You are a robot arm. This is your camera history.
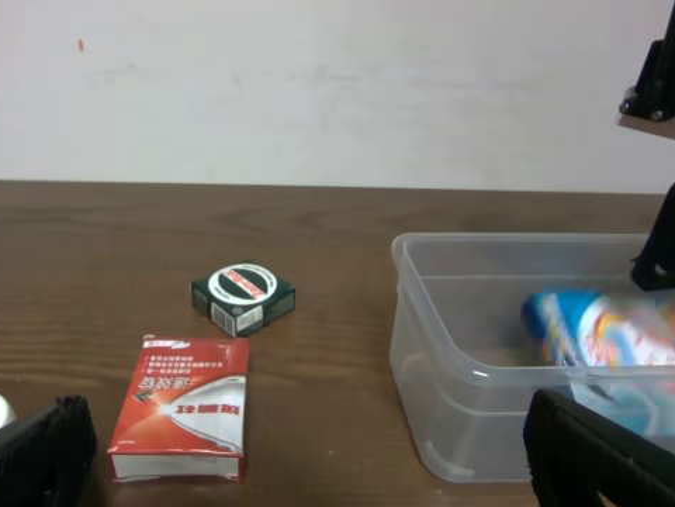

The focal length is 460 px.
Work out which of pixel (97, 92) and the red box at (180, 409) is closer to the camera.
The red box at (180, 409).
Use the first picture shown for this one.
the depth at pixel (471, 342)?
About 373 millimetres.
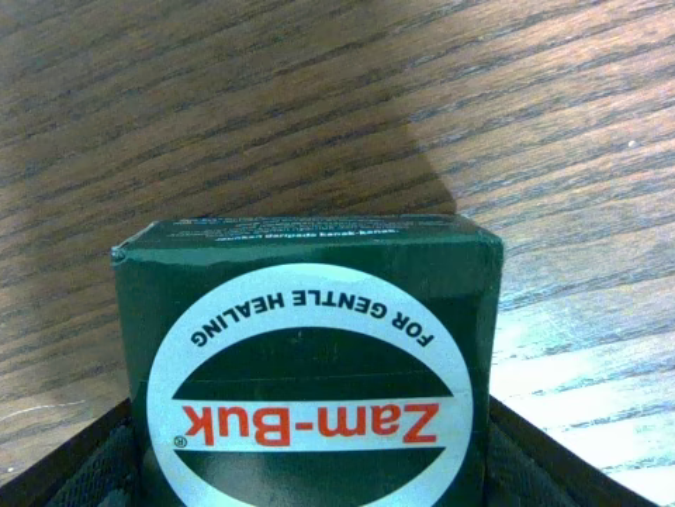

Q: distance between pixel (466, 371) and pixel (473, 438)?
About 12 millimetres.
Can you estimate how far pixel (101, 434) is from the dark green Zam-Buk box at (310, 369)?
About 36 millimetres.
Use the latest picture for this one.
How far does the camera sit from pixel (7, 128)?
About 90 millimetres.
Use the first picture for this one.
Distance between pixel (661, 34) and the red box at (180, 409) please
About 682 millimetres.
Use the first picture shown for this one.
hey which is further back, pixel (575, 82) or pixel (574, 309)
Pixel (575, 82).
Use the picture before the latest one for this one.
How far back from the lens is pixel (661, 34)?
About 584 millimetres.
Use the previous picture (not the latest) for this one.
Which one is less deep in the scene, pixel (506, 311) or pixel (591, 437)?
Pixel (591, 437).
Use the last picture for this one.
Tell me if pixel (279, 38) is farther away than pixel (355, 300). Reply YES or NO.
YES.
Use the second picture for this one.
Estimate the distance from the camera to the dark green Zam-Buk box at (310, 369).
About 69 millimetres.
